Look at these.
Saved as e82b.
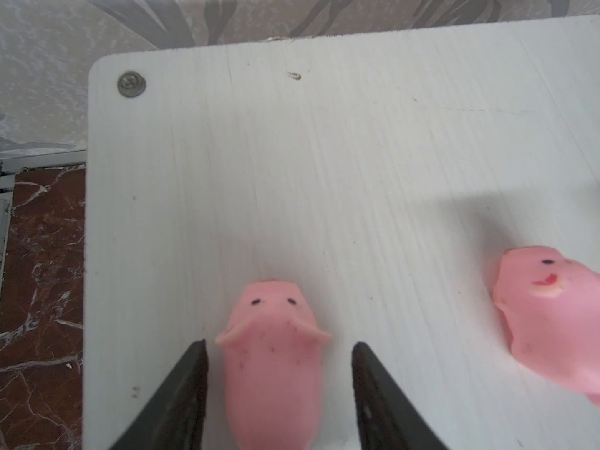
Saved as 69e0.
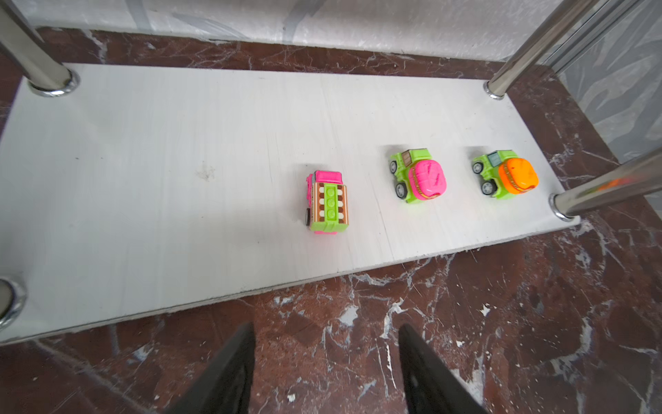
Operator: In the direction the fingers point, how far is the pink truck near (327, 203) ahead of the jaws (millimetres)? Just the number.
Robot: 81
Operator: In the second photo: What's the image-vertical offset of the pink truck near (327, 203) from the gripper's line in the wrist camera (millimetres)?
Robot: up 19
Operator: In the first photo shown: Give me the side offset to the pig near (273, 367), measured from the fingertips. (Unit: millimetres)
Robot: left 2
